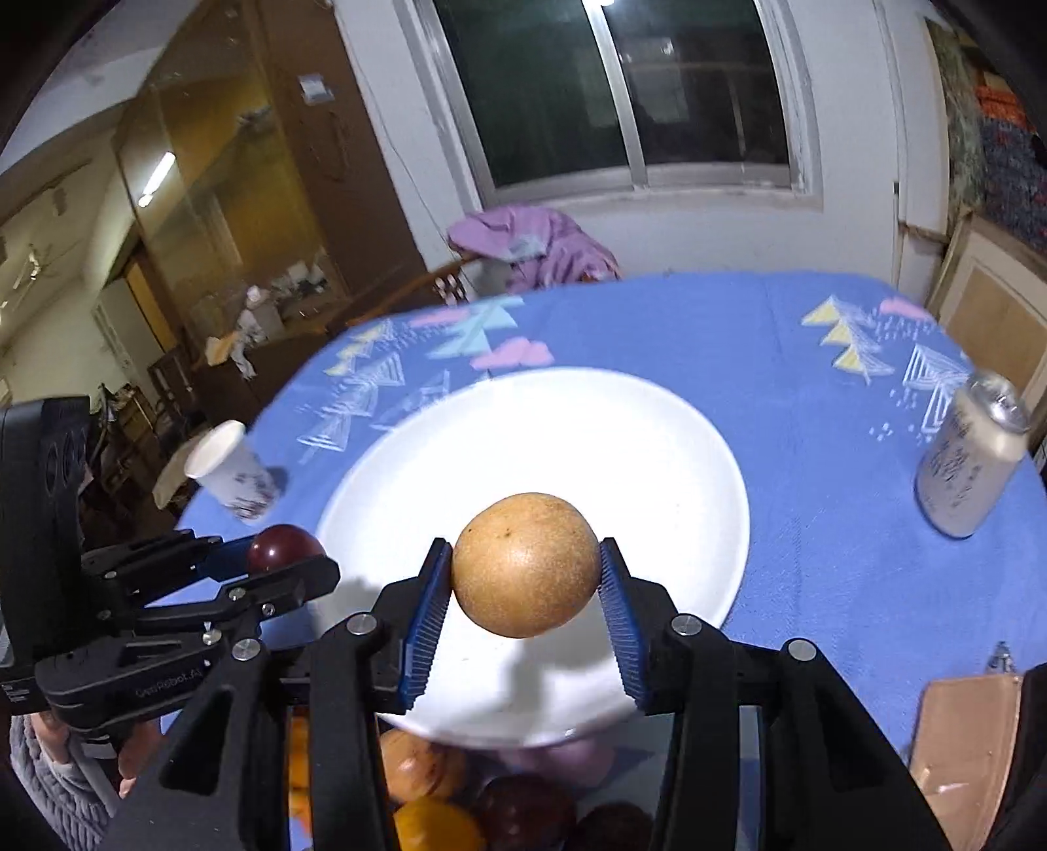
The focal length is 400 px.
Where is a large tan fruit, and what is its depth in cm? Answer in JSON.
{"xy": [525, 565], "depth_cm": 10.1}
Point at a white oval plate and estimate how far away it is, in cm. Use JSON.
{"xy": [648, 470], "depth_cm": 24.3}
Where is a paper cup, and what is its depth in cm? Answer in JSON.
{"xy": [223, 462], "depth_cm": 27.4}
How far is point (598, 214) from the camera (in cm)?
109.0
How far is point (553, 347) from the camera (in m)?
0.397
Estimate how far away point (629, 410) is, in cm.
26.7
